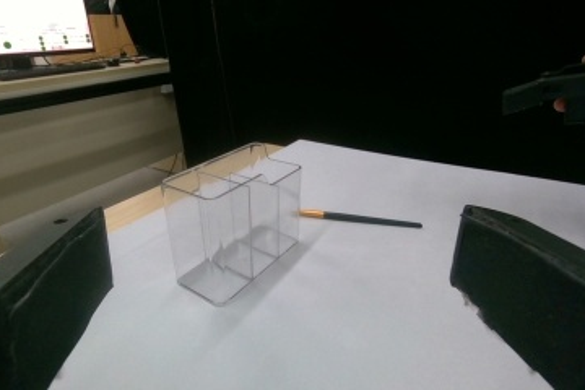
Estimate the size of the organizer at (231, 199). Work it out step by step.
Real size ≈ 12.6 cm
Edges: (173, 250), (298, 198)
Size in pixels = √((298 − 173)² + (250 − 198)²) = 135 px
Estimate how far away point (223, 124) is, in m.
1.522
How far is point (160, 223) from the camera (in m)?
0.419
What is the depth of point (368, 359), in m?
0.240
